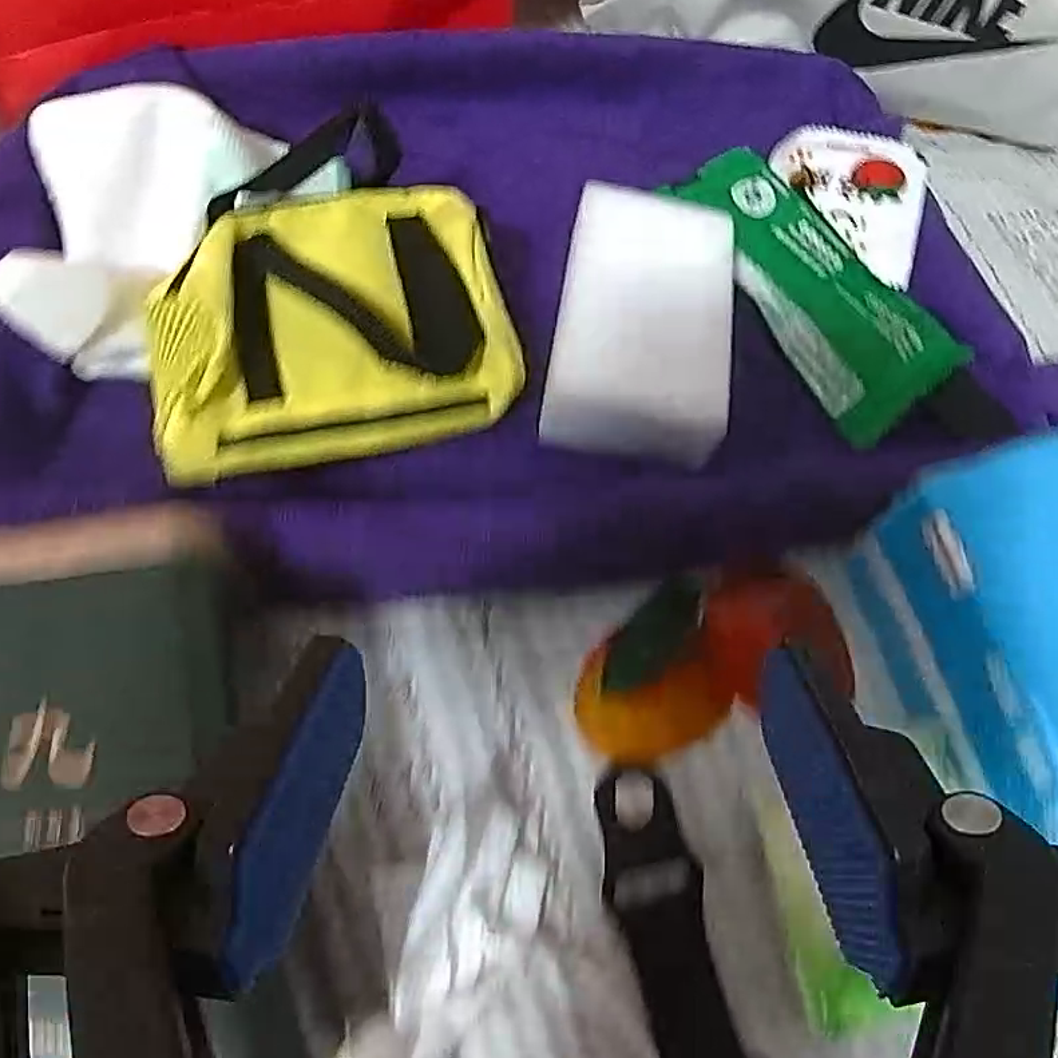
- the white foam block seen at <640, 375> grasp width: 51 millimetres
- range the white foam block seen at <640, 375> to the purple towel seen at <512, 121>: 149 millimetres
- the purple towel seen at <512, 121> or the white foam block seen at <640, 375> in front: the white foam block
